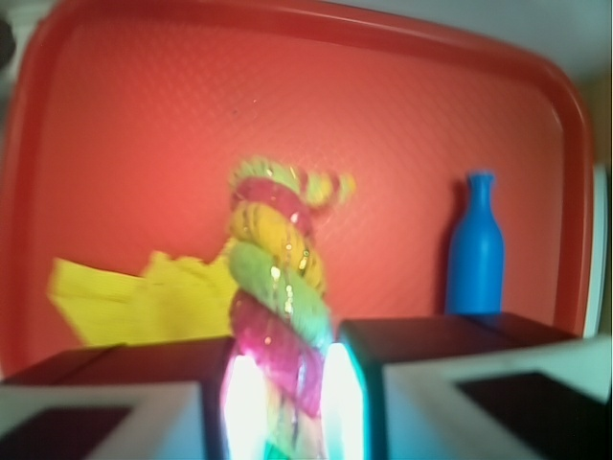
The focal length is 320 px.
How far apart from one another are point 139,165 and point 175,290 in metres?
0.08

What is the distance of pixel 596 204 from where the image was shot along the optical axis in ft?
0.74

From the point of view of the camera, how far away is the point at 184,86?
197 mm

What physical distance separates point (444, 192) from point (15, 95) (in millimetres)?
289

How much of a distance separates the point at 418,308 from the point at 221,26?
227mm

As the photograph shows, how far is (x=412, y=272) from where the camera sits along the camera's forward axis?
213 millimetres

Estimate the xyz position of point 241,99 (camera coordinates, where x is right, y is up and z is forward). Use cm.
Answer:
(-3.2, 8.7, 20.0)

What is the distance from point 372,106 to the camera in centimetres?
20.8

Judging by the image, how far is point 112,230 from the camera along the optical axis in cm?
19.7

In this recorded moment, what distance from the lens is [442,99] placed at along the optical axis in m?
0.21

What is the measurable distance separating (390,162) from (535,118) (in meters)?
0.12

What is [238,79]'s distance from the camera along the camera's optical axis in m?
0.20

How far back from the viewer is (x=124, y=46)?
194mm

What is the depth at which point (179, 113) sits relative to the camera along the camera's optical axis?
19.8cm

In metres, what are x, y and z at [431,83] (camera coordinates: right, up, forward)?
(0.096, 0.103, 0.210)

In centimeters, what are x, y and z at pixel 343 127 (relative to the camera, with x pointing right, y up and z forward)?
(3.4, 7.0, 20.7)

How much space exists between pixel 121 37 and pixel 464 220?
255mm

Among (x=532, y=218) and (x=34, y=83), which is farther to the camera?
(x=532, y=218)

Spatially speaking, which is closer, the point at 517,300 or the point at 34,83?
the point at 34,83

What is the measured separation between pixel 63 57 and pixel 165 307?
175 mm
